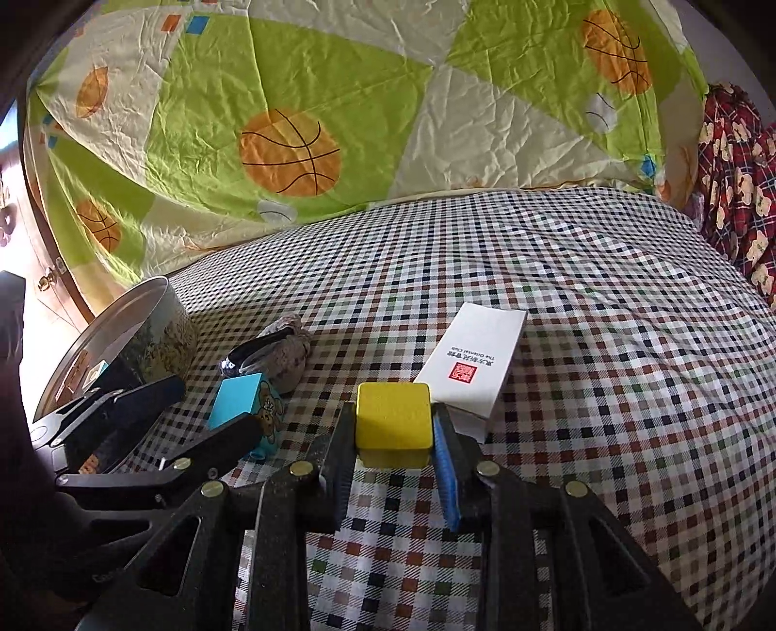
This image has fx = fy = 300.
the yellow block_width (cm) = 2.8
the yellow block-the white carton closer to camera = yellow block
